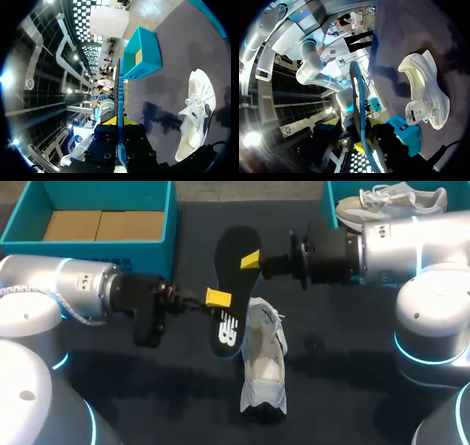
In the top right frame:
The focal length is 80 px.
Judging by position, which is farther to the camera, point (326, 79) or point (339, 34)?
point (339, 34)

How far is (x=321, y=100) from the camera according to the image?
6.42 meters

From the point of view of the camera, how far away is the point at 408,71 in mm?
185

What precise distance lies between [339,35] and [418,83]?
3186 mm

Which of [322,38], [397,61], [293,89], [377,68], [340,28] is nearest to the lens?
[397,61]

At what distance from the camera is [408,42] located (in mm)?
186

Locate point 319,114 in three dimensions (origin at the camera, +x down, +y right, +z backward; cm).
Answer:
(221.0, -288.8, -573.7)

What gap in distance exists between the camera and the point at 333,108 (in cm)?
685.3

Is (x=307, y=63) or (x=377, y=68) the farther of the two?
(x=377, y=68)

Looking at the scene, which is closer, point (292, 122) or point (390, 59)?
point (390, 59)

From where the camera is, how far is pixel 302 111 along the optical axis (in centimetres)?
422.5

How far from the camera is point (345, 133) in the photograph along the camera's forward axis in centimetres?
20.8

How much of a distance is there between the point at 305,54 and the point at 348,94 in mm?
372

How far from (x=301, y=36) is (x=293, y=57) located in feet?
0.92

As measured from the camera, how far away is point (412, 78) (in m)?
0.19

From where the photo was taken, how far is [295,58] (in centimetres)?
48.6

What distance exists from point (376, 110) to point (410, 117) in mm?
1407

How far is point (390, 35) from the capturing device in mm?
260

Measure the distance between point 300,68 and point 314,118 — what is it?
590.7 cm

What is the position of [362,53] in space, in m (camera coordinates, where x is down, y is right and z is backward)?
(-1.432, 0.341, -2.868)

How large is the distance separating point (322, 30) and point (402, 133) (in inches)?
34.79

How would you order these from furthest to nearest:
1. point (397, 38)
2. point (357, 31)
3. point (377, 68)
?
point (357, 31), point (377, 68), point (397, 38)

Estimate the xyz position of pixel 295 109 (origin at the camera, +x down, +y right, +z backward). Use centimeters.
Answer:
(134.8, -368.9, -361.6)
